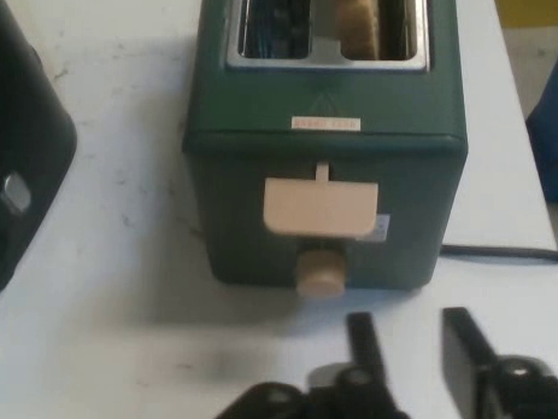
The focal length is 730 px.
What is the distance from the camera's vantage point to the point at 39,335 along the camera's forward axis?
441 mm

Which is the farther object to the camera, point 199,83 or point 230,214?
point 230,214

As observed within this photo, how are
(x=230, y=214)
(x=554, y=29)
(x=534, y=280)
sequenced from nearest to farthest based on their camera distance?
(x=230, y=214) < (x=534, y=280) < (x=554, y=29)

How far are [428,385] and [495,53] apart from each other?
260mm

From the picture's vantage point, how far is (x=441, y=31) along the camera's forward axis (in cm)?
34.6

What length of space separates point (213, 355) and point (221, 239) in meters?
0.078

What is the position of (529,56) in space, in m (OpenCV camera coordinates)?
(0.423, -0.259, 1.248)

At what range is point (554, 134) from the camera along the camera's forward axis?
1042mm

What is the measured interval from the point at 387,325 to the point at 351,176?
0.448 ft

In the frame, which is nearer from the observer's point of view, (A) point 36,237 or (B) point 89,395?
(B) point 89,395

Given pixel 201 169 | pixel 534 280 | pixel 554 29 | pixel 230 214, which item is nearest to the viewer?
pixel 201 169

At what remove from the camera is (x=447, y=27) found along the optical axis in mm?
347

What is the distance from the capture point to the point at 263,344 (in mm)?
433

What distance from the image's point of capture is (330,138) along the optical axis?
1.045 ft

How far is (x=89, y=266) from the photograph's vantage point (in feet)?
1.521

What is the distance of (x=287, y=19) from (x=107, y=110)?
0.493ft

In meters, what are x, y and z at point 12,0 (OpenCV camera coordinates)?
(-0.209, -0.164, 0.581)

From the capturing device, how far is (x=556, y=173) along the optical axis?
3.435 feet

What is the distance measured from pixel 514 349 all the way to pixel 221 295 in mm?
177

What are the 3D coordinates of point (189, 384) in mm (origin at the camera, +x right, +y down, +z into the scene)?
(-52, 102, 422)

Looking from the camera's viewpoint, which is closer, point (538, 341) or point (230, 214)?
point (230, 214)

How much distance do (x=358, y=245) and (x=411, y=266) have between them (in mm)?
40

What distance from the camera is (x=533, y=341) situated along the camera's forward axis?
43.0 centimetres
